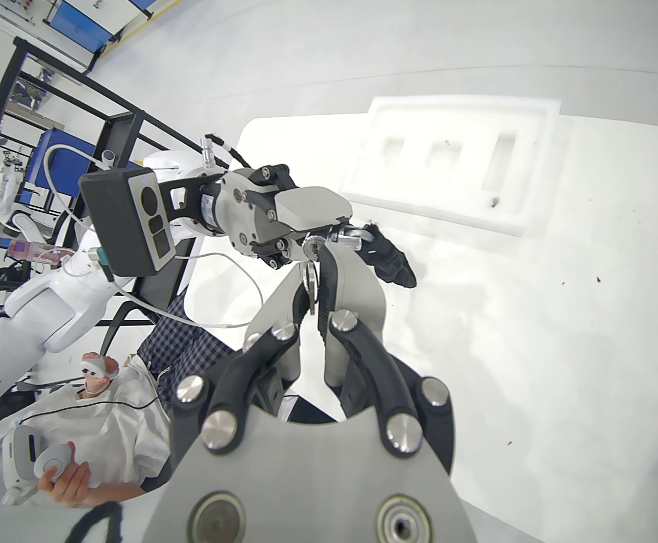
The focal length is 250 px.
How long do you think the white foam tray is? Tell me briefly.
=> 29.8 cm end to end.
